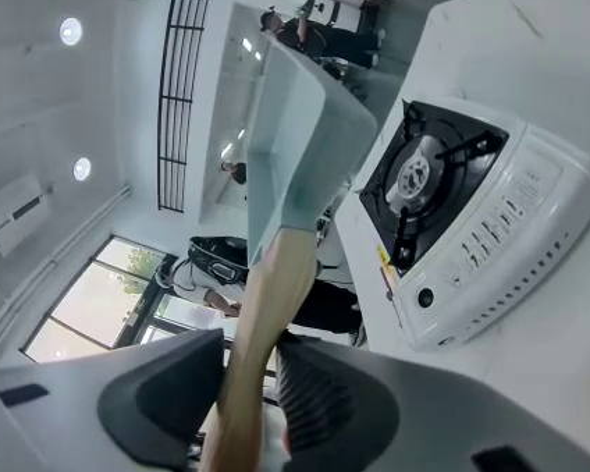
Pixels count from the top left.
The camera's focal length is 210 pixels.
<question>How far away from the viewer does the handle at x=255, y=332 sit? Round it. Say it as you would aloud.</question>
<answer>Nine centimetres</answer>
<question>What's the camera depth reading for the spot at pixel x=155, y=48? Round it. Say it as you would aloud.</question>
<answer>Two hundred eighty-eight centimetres</answer>
<question>whats closer to the camera the spot at pixel x=436, y=192 or the spot at pixel x=124, y=141</question>
<answer>The spot at pixel x=436, y=192</answer>
<question>From the camera, how far is the spot at pixel x=96, y=298? Round it. Say it as you would aloud.</question>
<answer>Three hundred thirty centimetres</answer>
<question>Looking at this photo, is the spot at pixel x=217, y=216 farther from the camera than the spot at pixel x=180, y=313? (yes/no)</question>
<answer>Yes</answer>
<question>Give me the range from the camera to the spot at pixel x=112, y=261. Round it. Say it as you would aloud.</question>
<answer>Four hundred two centimetres</answer>
<question>Between the handle at x=255, y=332 and the spot at pixel x=217, y=216, what's the distance? Round it. Say it as you would aloud.</question>
<answer>Six hundred forty-two centimetres</answer>
